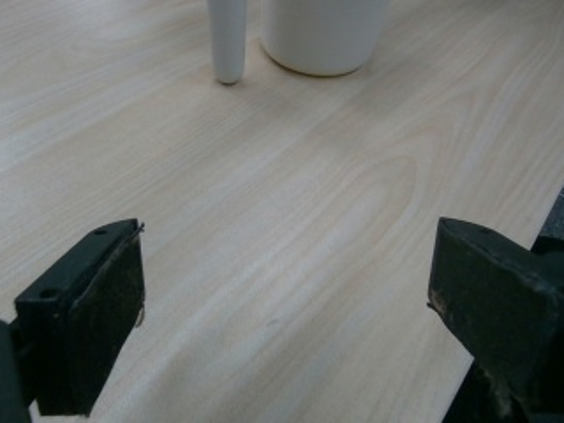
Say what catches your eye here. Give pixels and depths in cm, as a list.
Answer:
- white cup [325,32]: 20.2 cm
- white holder [226,41]: 19.1 cm

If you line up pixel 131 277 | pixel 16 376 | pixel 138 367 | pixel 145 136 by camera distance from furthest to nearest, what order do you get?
1. pixel 145 136
2. pixel 138 367
3. pixel 131 277
4. pixel 16 376

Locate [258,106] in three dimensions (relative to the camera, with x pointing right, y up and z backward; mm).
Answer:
(-13, 56, -205)

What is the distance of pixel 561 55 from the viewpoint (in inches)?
10.57

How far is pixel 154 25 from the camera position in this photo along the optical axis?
0.25 metres

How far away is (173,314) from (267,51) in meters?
0.17

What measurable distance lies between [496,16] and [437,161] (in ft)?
0.60

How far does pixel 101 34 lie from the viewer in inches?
9.27

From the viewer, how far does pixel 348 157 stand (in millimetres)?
188

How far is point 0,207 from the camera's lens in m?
0.15

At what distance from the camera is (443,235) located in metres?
0.09

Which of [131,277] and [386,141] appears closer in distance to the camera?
[131,277]

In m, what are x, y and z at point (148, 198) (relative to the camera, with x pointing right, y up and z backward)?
(-0.057, 0.006, -0.161)

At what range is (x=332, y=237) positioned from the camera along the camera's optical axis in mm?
158

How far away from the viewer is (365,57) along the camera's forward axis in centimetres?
22.6

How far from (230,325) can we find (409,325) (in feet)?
0.21

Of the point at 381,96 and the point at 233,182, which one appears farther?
the point at 381,96

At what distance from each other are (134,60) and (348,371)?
0.665 ft
